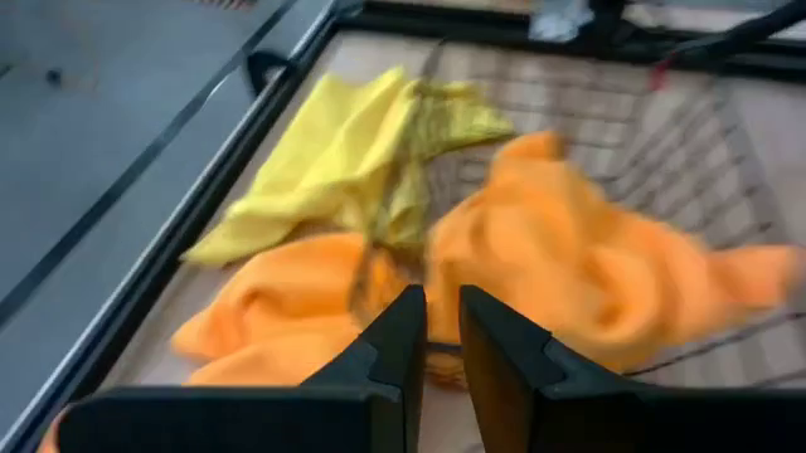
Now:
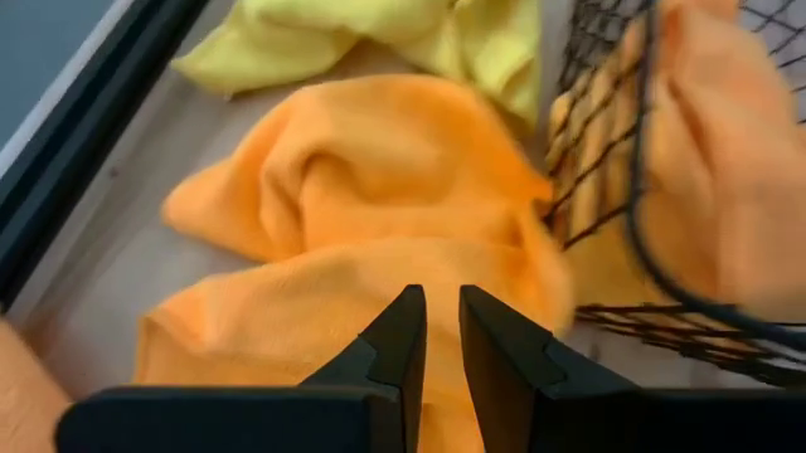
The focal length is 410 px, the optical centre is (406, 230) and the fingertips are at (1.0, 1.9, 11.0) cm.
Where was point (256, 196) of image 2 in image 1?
[222, 326]
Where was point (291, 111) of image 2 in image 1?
[246, 270]
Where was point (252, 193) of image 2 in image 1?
[220, 324]
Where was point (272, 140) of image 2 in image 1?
[232, 289]
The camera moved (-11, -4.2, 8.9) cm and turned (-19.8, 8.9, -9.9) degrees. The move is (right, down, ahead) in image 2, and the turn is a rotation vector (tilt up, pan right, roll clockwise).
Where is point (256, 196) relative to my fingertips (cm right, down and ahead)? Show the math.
Match in image 1: (222, 326)
Lens distortion: small
Corrected for the turn = (222, 326) rotated by (19.8, -8.9, 9.9) degrees = (138, 143)
Disparity in x = 138 - 256 = -118 px
Pixels from centre = 138 - 406 = -268 px
Depth = (focal length * move right - pixels from centre * move ahead) / disparity = (410 * (-11) - (-268) * 8.9) / (-118) = (-4510 - (-2385.2)) / (-118) = -2124.8 / (-118) = 18.0 cm
Right of the camera = (x - centre x) * depth / focal length = (256 - 406) * 18.0 / 410 = -6.6 cm
Down from the camera = (y - centre y) * depth / focal length = (196 - 230) * 18.0 / 410 = -1.5 cm
From the fingertips = (right, down, depth) - fingertips = (-6.6, -1.5, 18.0) - (1.0, 1.9, 11.0) = (-7.6, -3.4, 7.0) cm
Between the fingers? no
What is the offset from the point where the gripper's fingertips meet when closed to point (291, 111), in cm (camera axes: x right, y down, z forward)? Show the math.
Match in image 1: (246, 270)
Lens distortion: small
Corrected for the turn = (246, 270) rotated by (19.8, -8.9, 9.9) degrees = (166, 86)
Disparity in x = 166 - 291 = -125 px
Pixels from centre = 166 - 406 = -240 px
Depth = (focal length * move right - pixels from centre * move ahead) / disparity = (410 * (-11) - (-240) * 8.9) / (-125) = (-4510 - (-2136)) / (-125) = -2374 / (-125) = 19.0 cm
Right of the camera = (x - centre x) * depth / focal length = (291 - 406) * 19.0 / 410 = -5.3 cm
Down from the camera = (y - centre y) * depth / focal length = (111 - 230) * 19.0 / 410 = -5.5 cm
From the fingertips = (right, down, depth) - fingertips = (-5.3, -5.5, 19.0) - (1.0, 1.9, 11.0) = (-6.3, -7.4, 8.0) cm
Between the fingers? no
